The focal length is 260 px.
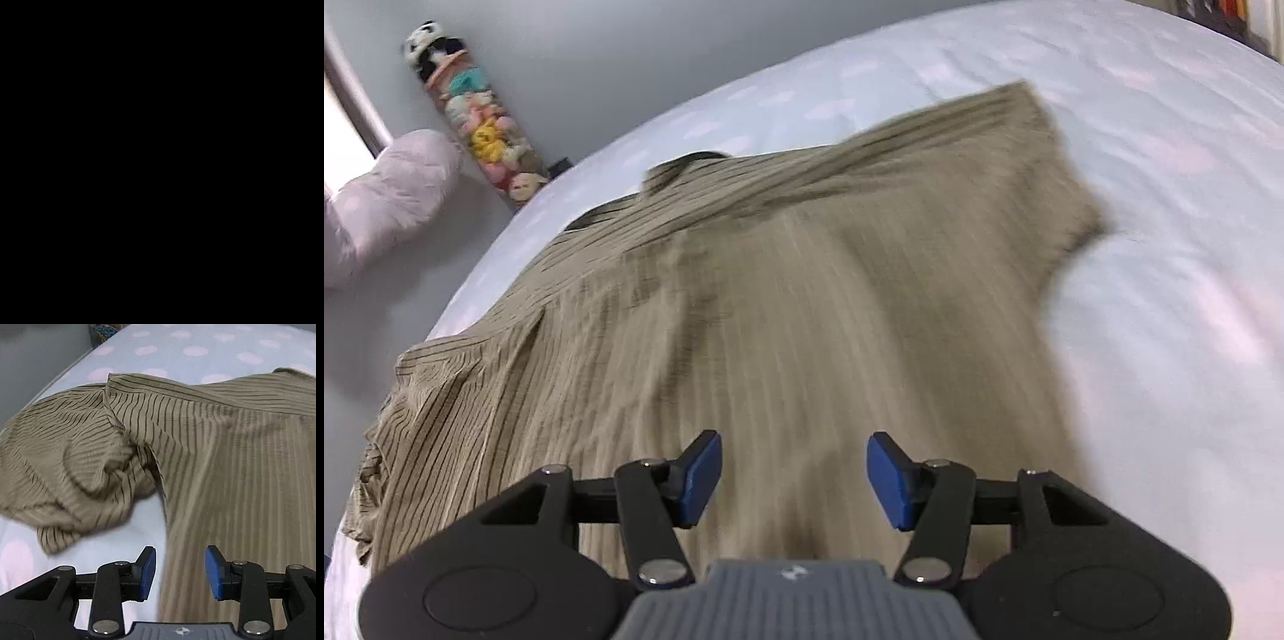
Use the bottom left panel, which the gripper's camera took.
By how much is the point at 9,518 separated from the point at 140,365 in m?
0.469

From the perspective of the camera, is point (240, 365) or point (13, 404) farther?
point (13, 404)

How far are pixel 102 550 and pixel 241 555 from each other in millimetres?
166

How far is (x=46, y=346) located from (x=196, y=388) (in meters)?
1.317

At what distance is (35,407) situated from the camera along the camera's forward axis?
0.506m

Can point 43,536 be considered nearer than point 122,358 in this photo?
Yes

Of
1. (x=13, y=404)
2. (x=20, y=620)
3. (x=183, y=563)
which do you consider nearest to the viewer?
(x=20, y=620)

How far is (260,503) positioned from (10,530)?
356 mm

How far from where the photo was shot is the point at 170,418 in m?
0.388

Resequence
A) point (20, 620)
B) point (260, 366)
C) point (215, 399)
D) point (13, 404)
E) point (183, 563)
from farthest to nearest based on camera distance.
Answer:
point (13, 404)
point (260, 366)
point (215, 399)
point (183, 563)
point (20, 620)

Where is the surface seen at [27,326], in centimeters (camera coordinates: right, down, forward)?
(-75.1, -86.4, 109.2)

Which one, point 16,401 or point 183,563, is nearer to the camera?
point 183,563

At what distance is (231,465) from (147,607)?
22.6 centimetres

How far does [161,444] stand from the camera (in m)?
0.345

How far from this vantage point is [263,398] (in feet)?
1.454

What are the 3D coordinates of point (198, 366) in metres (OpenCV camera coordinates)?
(0.094, -0.283, 0.575)

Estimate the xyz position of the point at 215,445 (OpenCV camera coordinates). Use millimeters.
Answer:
(83, -52, 357)

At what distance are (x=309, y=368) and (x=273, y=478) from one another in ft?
1.515

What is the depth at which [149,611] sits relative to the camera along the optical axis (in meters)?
0.252

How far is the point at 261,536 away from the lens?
0.940ft

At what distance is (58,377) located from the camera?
1.473 metres

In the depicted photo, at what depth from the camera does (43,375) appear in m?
1.363

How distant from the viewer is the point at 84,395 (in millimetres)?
494
